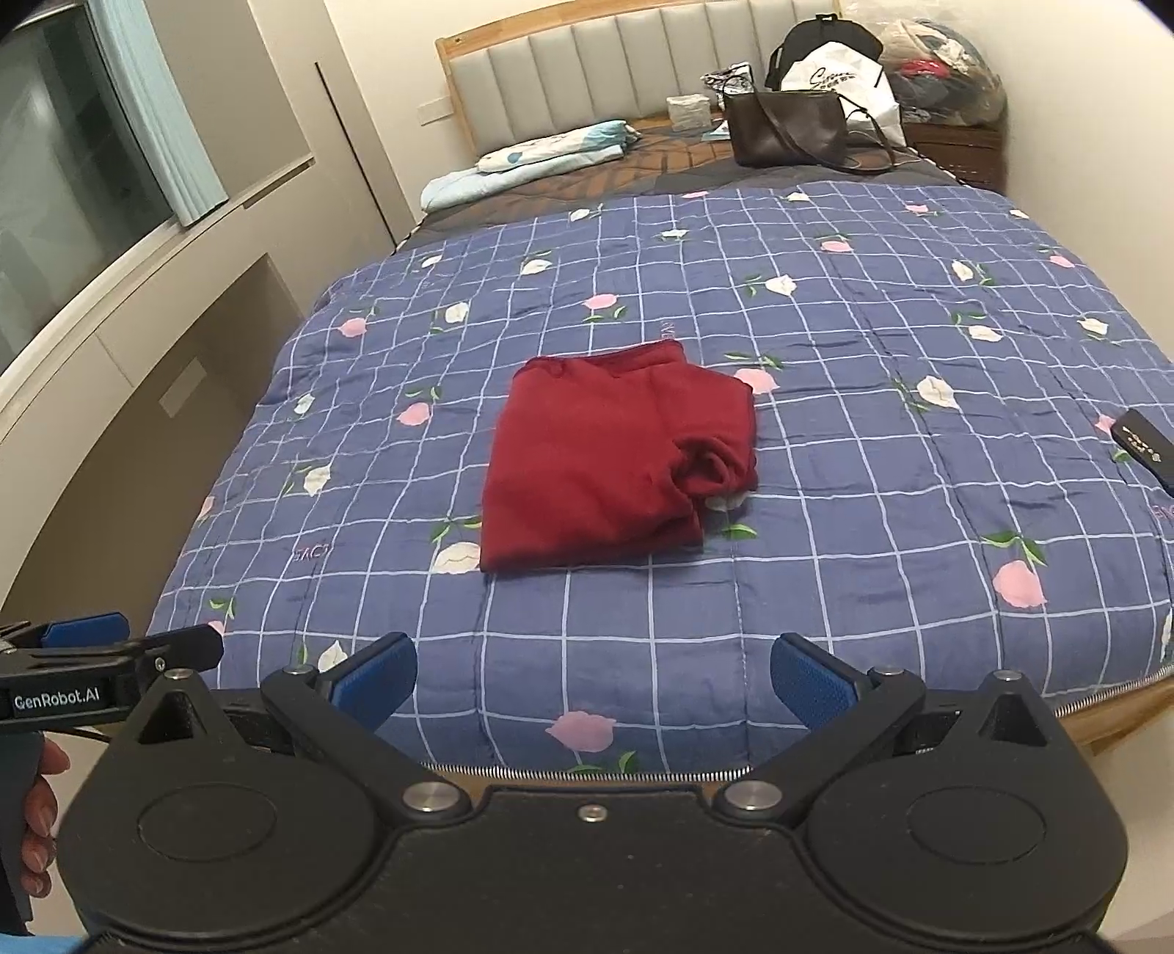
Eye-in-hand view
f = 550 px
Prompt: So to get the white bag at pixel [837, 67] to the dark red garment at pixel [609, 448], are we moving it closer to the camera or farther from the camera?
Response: closer

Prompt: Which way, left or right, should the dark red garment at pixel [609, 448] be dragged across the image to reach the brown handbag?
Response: right

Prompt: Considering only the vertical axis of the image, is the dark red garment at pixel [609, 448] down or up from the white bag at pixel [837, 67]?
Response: down

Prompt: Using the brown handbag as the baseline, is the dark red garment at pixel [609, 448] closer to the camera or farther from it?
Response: closer

